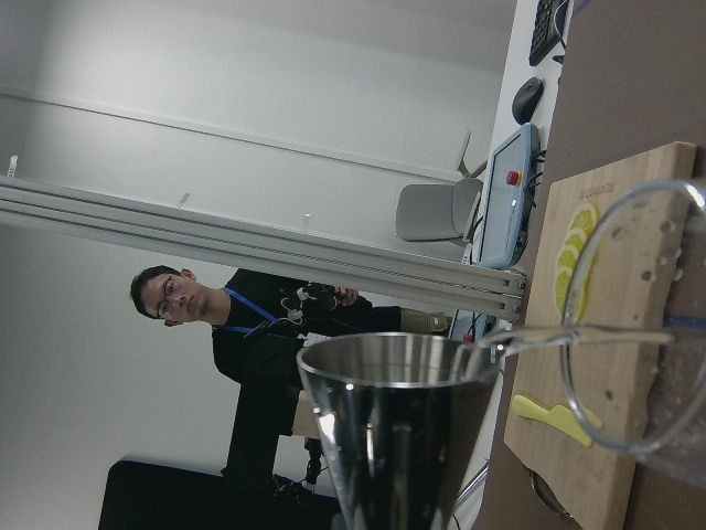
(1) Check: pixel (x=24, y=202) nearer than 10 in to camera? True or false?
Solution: false
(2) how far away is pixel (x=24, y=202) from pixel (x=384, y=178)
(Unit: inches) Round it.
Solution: approx. 82 in
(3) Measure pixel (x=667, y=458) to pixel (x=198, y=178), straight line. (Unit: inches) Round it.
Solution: approx. 104 in
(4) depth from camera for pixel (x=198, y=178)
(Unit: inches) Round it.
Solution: approx. 102 in
